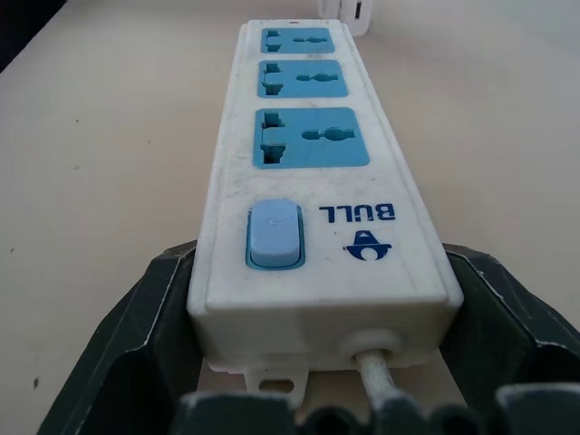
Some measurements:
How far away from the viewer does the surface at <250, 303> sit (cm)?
6.8 cm

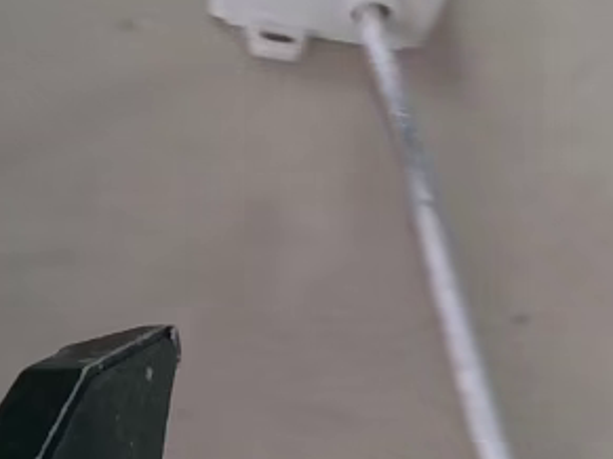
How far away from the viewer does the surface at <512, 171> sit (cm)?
23.7 cm

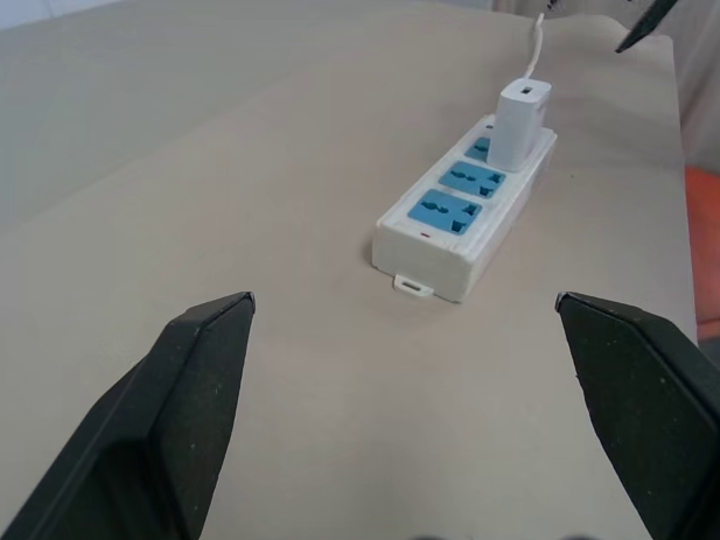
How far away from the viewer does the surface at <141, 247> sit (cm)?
27.7 cm

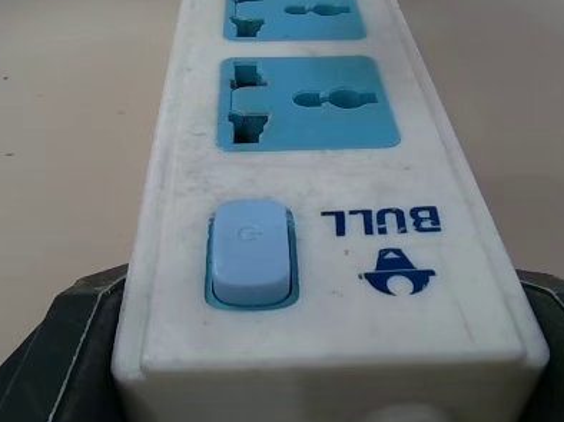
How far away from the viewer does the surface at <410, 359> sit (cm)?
6.6 cm

